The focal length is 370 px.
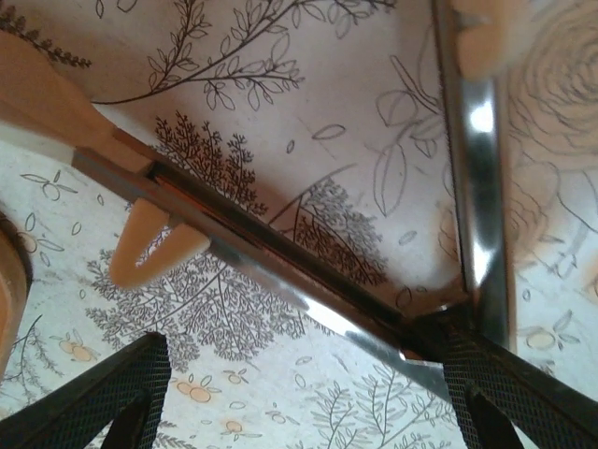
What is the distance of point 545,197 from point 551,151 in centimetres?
1.2

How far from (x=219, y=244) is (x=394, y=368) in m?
0.062

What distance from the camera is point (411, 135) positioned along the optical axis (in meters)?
0.091

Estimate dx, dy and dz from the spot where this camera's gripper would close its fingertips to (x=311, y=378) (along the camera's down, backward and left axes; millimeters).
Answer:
(27, -47, -2)

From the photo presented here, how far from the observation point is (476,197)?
78 mm

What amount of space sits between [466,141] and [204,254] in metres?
0.088

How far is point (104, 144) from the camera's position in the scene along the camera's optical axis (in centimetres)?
9.2

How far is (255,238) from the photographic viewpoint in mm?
104

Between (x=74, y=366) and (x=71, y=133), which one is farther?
(x=74, y=366)

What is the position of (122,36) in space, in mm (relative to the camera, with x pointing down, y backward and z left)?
(-50, -94, 46)

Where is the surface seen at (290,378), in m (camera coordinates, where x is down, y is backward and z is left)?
(0.060, -0.145, 0.004)

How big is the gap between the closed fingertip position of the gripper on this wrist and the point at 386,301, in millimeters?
34

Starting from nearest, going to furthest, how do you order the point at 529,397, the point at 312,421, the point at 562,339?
the point at 529,397 < the point at 562,339 < the point at 312,421

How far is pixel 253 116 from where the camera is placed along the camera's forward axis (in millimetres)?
97

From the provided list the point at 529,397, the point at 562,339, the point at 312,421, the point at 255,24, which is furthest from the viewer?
the point at 312,421

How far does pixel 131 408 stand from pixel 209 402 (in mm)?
92

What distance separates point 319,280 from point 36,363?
16.6 cm

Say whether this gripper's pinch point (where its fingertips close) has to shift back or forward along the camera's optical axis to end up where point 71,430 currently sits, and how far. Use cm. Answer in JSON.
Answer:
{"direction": "back", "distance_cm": 3.7}

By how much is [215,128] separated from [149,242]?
3.7cm

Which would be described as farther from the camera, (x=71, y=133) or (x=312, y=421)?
(x=312, y=421)

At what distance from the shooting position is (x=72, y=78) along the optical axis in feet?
0.337

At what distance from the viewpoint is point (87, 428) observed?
62 mm

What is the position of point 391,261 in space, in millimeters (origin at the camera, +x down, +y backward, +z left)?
(10, -109, -28)

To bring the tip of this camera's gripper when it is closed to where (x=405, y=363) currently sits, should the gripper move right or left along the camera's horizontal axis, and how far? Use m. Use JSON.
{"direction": "right", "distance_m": 0.028}

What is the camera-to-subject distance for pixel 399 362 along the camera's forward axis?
4.10 inches

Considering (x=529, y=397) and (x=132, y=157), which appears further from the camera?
(x=132, y=157)

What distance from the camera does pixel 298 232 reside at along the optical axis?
0.112 m
